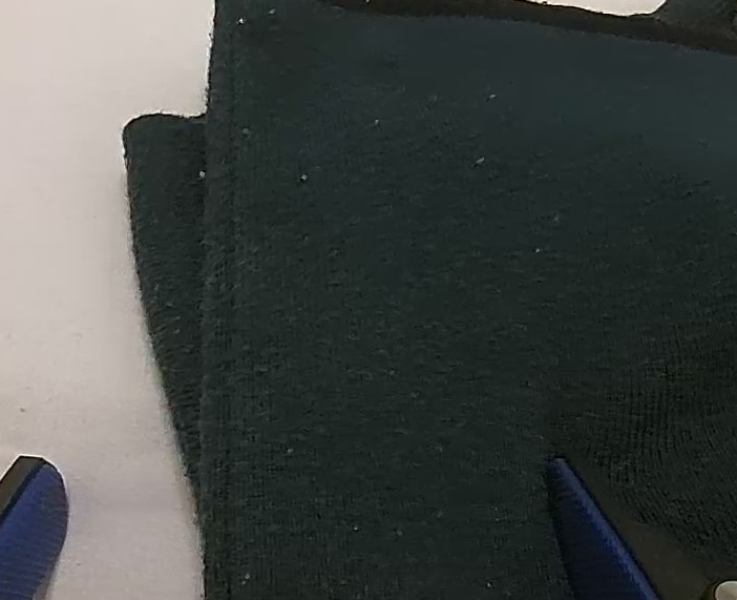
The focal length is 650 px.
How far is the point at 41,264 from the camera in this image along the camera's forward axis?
6.53 inches

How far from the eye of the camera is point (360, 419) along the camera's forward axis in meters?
0.130

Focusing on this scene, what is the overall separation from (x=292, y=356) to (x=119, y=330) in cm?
5.1

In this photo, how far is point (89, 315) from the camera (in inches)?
6.15

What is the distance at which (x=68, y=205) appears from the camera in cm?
18.2

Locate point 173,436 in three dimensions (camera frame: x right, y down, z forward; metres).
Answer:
(-0.043, 0.030, 0.136)

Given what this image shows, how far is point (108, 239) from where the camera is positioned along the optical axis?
0.573 ft

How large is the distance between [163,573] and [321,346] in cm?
5.8

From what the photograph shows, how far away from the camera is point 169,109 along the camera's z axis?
0.216 metres

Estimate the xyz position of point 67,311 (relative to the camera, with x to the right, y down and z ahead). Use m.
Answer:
(-0.079, 0.003, 0.156)

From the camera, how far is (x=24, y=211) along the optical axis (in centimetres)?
17.9

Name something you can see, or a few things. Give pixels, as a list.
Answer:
- dark green knitted garment (580, 346)

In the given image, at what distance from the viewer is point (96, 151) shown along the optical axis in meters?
0.199

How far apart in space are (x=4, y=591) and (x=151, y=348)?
7.6 centimetres

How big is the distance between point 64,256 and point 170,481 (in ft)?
0.259
